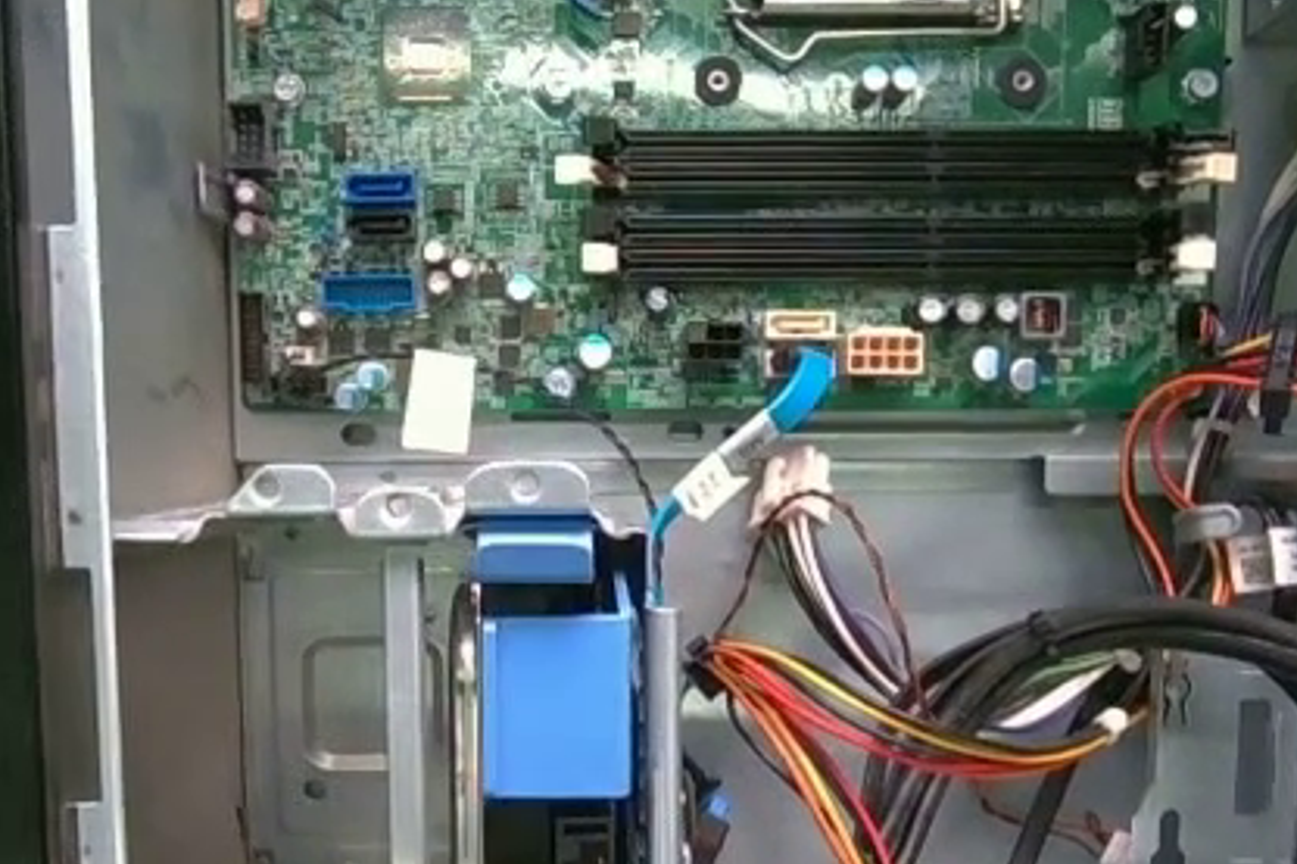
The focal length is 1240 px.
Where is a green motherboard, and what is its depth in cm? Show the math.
Location: (621, 107)
Endpoints: (229, 112), (1223, 112)
Span in pixels = 1223 - 229 = 994 px
True span ≈ 24.8 cm
Distance from the camera = focal length × true span / span in pixels = 1240 × 24.8 / 994 = 30.9 cm
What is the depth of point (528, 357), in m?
0.313
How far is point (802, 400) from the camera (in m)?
0.270
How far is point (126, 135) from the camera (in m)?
0.245
